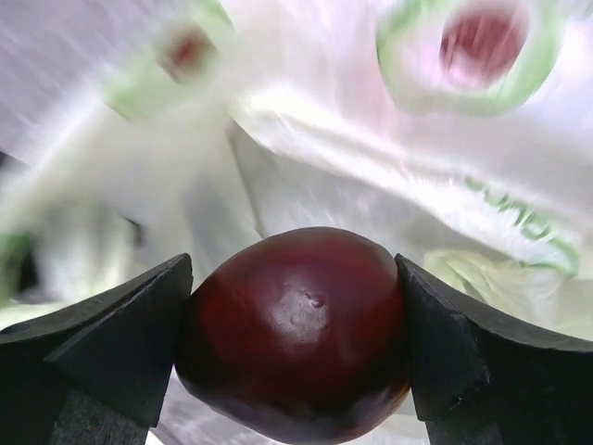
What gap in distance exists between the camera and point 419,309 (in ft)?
0.369

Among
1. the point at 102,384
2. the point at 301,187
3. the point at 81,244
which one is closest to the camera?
the point at 102,384

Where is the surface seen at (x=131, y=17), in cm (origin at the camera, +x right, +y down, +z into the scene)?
(-15.5, -18.3, 32.4)

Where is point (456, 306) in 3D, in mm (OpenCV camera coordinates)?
(39, 22, 92)

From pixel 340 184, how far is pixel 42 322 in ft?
0.710

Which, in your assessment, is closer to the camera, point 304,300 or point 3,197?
point 304,300

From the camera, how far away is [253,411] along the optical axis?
0.355 feet

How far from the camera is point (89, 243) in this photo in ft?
0.612

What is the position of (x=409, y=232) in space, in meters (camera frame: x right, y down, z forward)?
(0.075, 0.008, 0.262)

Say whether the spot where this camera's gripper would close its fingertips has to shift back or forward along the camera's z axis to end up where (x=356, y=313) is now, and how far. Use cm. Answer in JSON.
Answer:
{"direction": "back", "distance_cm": 4.0}

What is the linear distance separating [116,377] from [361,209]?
20.6 centimetres

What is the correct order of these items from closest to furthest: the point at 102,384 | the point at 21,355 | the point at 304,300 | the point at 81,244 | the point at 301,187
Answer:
1. the point at 21,355
2. the point at 102,384
3. the point at 304,300
4. the point at 81,244
5. the point at 301,187

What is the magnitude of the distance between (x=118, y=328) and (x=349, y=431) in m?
0.073

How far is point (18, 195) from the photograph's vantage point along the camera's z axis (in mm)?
160

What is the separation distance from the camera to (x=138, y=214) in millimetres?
223

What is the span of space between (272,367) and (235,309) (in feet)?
0.070

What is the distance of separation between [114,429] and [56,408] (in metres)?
0.026

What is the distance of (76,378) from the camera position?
75 millimetres

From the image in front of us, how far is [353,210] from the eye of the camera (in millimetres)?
272

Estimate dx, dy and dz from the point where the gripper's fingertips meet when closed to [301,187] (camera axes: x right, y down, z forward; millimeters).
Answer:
(3, -44, 132)

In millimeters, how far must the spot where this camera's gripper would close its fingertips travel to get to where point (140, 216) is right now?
124

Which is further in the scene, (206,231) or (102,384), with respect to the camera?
(206,231)

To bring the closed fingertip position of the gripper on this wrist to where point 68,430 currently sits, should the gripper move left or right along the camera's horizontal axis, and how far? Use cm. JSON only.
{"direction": "left", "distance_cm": 4.4}

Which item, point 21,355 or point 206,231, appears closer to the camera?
point 21,355

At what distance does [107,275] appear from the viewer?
7.17 inches

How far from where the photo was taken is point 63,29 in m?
0.339

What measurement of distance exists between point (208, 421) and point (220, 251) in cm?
13.4
